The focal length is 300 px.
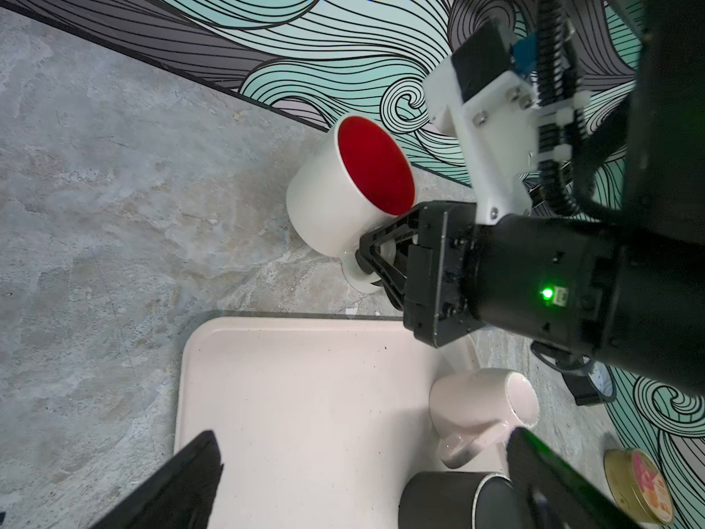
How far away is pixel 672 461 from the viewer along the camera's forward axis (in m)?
0.529

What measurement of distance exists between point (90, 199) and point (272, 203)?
0.582 ft

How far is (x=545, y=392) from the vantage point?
49.3 centimetres

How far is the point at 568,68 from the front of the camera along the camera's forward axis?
13.0cm

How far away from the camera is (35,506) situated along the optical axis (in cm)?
19.2

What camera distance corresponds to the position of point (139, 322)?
0.869ft

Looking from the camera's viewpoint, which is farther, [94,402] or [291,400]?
[291,400]

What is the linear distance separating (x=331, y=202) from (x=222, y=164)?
23.7 centimetres

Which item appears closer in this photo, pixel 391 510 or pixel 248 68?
pixel 391 510

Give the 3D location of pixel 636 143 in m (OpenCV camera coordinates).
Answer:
(0.084, -0.033, 0.086)

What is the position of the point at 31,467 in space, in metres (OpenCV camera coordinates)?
(-0.211, 0.125, 0.199)

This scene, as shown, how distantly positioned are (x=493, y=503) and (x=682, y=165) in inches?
10.61

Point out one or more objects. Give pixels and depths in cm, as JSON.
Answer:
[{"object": "red-lined mug", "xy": [347, 196], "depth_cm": 20.8}]

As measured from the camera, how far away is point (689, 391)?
0.312 feet

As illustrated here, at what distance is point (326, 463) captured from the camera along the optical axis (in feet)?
0.920

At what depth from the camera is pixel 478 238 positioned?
14.5 cm

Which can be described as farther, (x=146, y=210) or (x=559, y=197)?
(x=146, y=210)

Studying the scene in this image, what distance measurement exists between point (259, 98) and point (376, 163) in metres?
0.333
